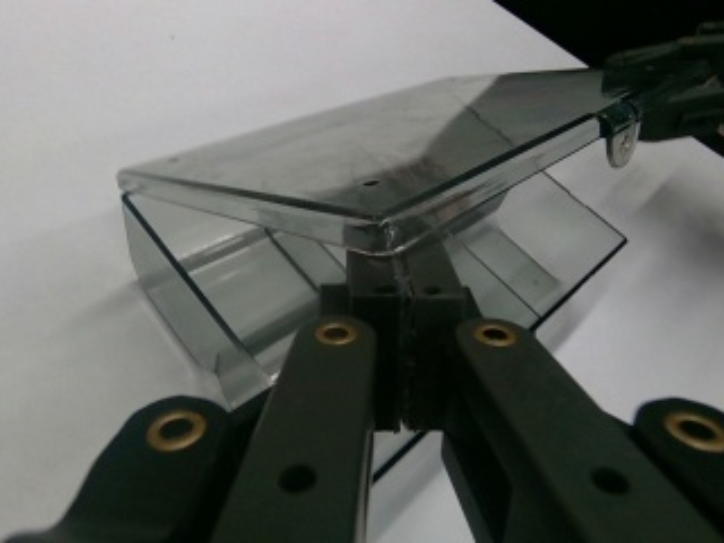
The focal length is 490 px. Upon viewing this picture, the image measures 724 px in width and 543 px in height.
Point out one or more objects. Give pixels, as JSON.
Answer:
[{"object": "clear smoky plastic lid", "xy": [374, 170]}]

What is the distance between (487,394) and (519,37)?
488 mm

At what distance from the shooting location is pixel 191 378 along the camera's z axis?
17.9 cm

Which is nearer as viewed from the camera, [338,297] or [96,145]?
[338,297]

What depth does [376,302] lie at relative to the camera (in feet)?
0.283

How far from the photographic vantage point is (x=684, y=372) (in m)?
0.258

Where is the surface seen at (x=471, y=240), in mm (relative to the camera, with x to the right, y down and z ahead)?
(59, -16, 265)

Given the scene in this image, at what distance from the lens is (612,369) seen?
0.243m

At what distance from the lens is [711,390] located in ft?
0.836

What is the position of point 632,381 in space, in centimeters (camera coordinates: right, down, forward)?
(13.4, 5.4, 24.3)

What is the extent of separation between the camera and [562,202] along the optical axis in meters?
0.242

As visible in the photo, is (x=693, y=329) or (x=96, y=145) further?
(x=693, y=329)

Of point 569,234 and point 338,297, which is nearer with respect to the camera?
point 338,297

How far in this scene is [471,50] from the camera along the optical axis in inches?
16.43

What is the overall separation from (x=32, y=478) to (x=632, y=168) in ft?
1.336

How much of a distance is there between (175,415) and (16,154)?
0.217 metres

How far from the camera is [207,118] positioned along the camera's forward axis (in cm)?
27.0

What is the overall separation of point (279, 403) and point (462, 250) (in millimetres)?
208
